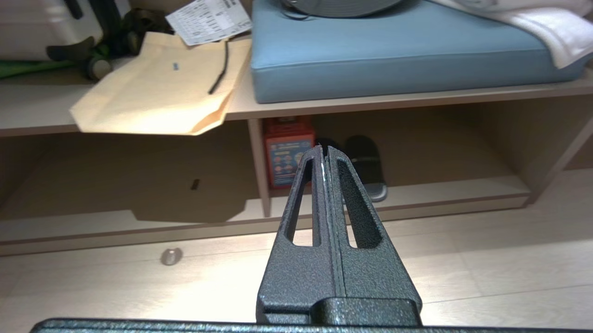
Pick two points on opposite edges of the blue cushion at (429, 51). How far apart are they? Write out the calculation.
Actual span ≈ 60.2 cm
Edges: (252, 51), (548, 51)
Span in the image = 548 − 252 = 296 px
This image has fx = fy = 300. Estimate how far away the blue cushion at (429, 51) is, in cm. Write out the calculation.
Distance from the camera = focal length × actual span / span in the image = 300 × 60.2 / 296 = 61.0 cm
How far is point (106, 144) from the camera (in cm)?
108.0
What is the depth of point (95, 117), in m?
0.570
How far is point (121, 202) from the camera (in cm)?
89.7
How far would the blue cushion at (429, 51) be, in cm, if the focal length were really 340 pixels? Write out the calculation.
Distance from the camera = focal length × actual span / span in the image = 340 × 60.2 / 296 = 69.1 cm
